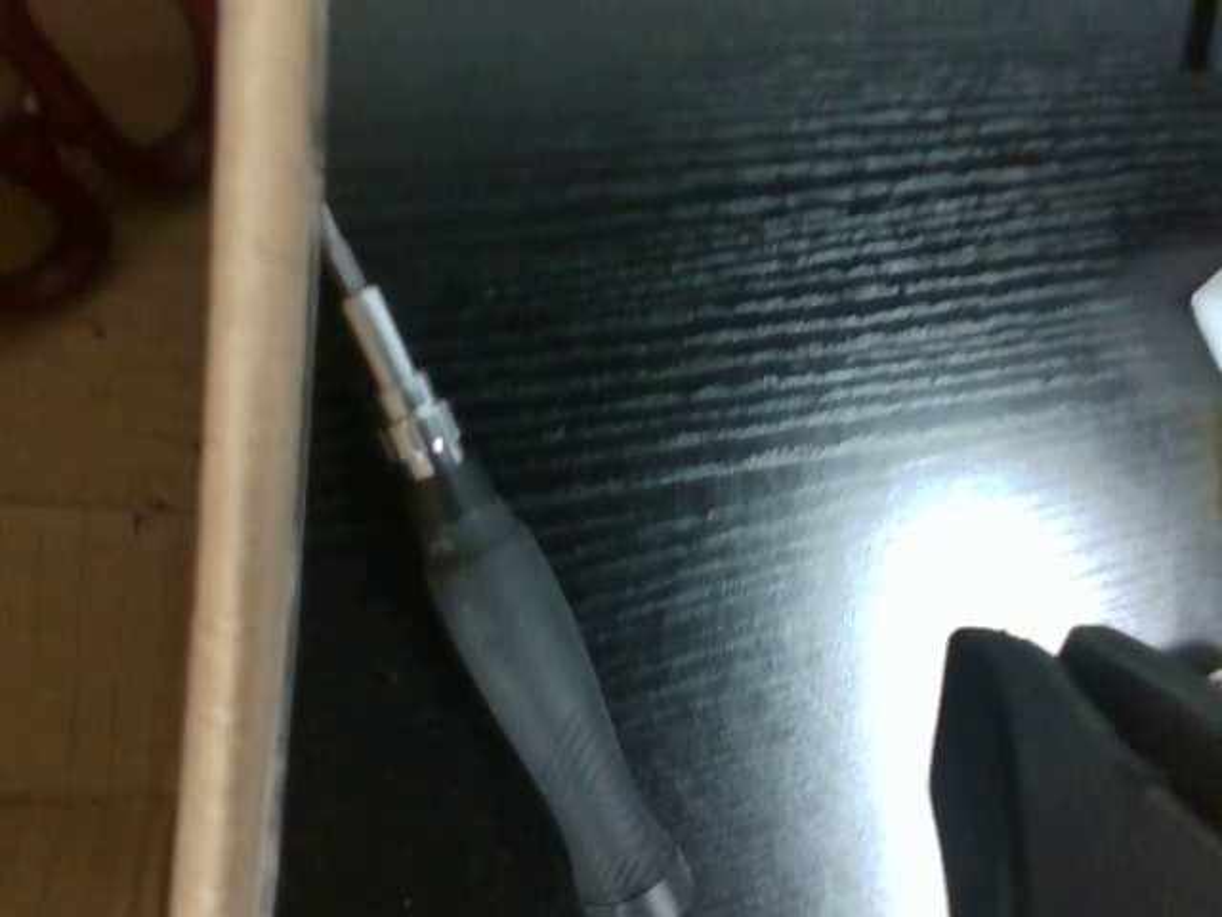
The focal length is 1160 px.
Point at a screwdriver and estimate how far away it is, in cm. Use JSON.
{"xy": [485, 591], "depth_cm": 20.5}
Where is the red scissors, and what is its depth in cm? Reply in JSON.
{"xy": [50, 170], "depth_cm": 19.0}
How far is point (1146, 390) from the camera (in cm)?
25.9
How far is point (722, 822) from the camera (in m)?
0.24
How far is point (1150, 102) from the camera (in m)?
0.25
